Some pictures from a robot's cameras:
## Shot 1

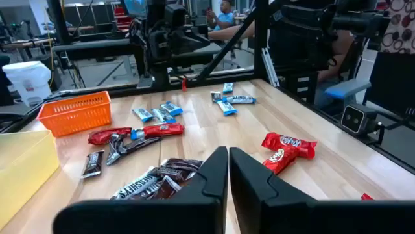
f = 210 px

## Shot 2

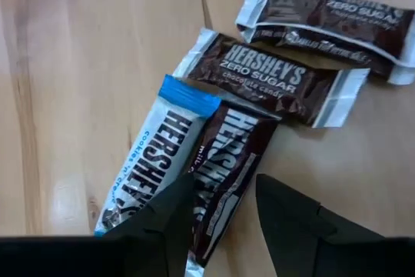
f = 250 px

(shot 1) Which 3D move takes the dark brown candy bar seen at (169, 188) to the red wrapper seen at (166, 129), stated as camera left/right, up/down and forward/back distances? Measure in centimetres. 3.5 to the left, 7.5 up and 14.8 forward
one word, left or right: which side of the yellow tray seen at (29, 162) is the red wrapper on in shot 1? right
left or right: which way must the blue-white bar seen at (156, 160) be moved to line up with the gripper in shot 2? right
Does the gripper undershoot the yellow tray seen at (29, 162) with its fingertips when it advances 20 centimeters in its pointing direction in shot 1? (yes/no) no
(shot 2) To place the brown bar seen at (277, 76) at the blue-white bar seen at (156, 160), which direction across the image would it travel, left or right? left
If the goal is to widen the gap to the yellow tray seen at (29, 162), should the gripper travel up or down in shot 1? up
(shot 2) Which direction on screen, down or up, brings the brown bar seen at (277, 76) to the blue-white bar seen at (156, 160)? down
